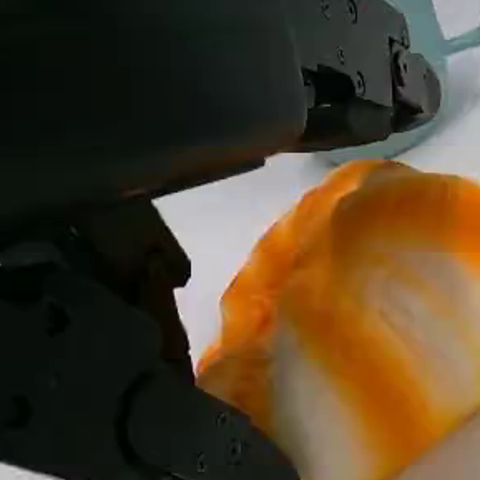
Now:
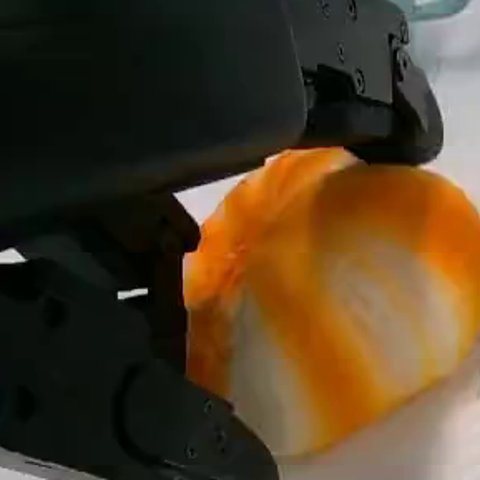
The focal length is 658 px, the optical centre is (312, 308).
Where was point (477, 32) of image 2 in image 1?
out of view
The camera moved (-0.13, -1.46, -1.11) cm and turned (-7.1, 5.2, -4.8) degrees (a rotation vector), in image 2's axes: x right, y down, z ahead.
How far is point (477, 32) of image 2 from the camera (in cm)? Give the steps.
Same point in image 1: out of view, so can't triangulate
Estimated depth ≈ 30.6 cm
